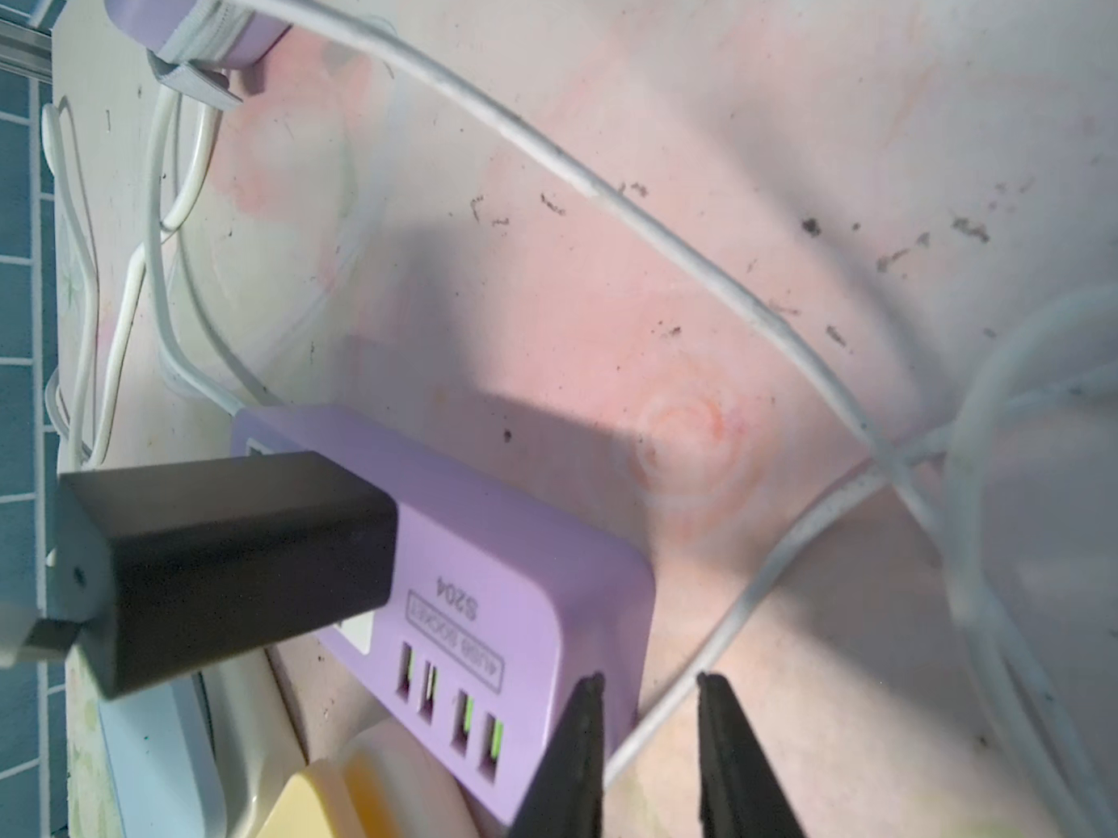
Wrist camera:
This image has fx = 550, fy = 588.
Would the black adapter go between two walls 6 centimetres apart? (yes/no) yes
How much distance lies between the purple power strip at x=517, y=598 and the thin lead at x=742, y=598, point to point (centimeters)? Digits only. 4.6
